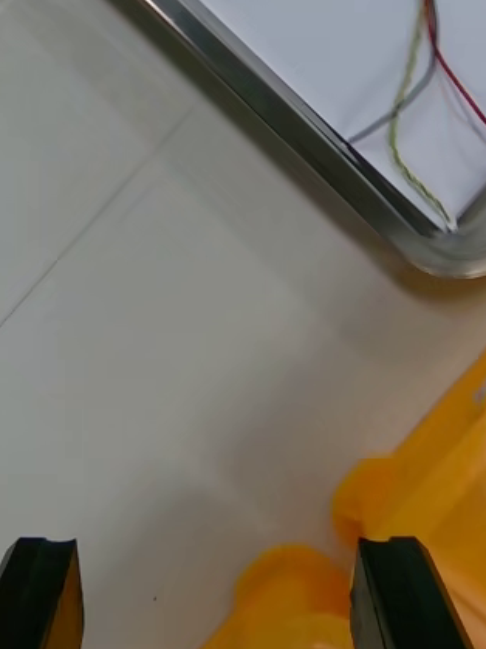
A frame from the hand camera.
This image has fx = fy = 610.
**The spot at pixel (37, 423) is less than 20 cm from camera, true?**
No.

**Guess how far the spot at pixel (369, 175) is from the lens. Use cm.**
27.8

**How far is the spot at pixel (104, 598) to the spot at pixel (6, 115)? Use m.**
0.230

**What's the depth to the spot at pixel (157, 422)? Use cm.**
29.1

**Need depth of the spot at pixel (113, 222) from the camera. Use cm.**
27.6

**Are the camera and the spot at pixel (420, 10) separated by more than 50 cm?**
No.

